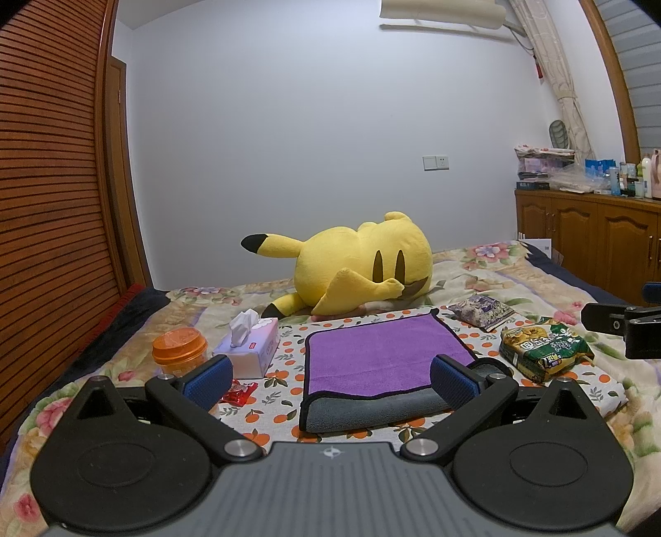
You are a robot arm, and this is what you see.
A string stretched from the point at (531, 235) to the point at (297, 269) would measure 1.68 metres.
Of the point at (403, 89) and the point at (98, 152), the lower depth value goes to the point at (98, 152).
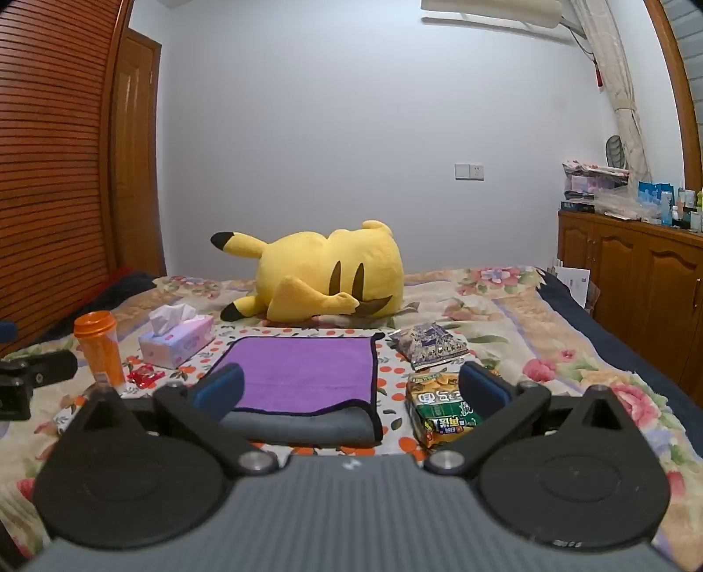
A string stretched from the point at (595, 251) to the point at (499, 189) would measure 0.66 metres.
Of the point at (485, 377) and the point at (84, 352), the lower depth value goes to the point at (485, 377).
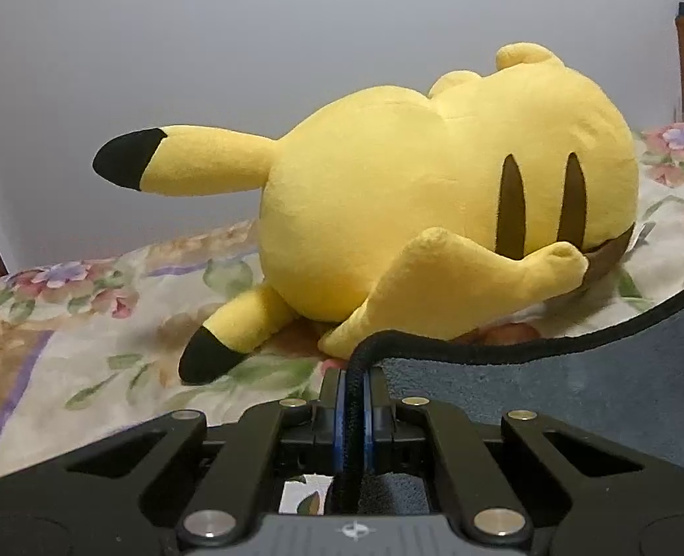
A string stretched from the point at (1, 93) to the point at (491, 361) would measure 1.69 metres.
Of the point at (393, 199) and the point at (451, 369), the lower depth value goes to the point at (451, 369).
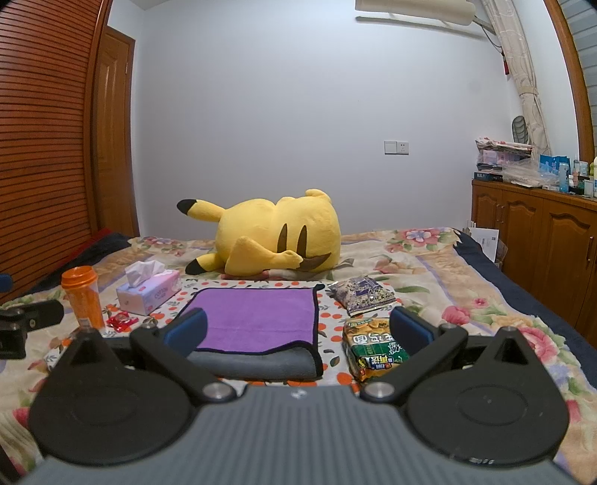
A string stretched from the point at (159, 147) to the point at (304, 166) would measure 1.12 metres.
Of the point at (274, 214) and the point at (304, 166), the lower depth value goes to the point at (274, 214).
